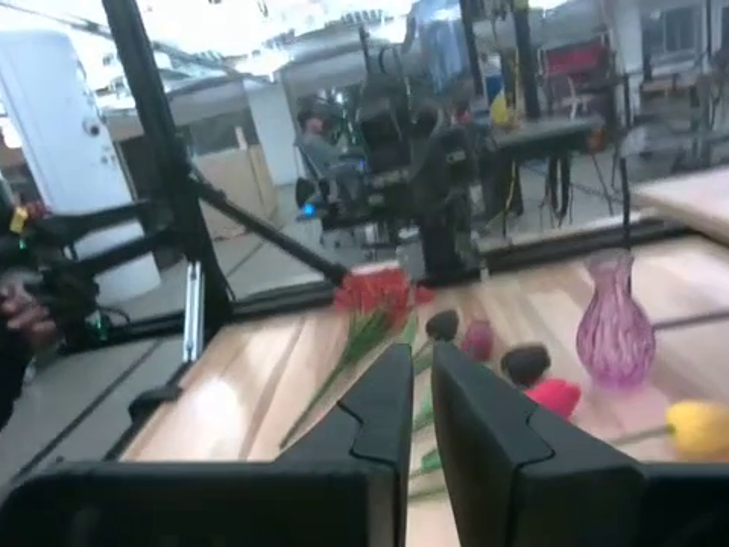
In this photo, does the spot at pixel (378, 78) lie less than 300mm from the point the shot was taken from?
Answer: no
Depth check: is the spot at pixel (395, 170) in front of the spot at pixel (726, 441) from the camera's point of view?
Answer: no
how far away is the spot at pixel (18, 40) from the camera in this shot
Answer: 3453mm.
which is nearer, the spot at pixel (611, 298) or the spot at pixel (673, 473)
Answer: The spot at pixel (673, 473) is nearer.
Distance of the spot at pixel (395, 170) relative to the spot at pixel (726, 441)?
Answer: That's roughly 408mm.
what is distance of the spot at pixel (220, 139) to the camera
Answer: That's 3825mm.
